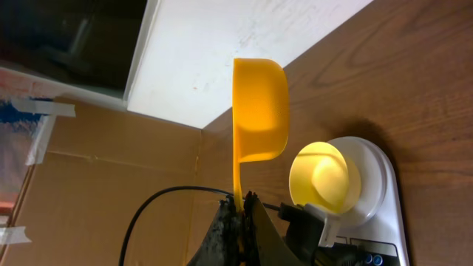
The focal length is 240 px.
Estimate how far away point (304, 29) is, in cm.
52.9
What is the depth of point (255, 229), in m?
0.068
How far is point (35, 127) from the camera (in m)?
0.841
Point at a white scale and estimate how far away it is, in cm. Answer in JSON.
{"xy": [372, 228], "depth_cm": 33.4}
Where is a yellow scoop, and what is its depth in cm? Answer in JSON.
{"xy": [260, 82], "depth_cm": 11.5}
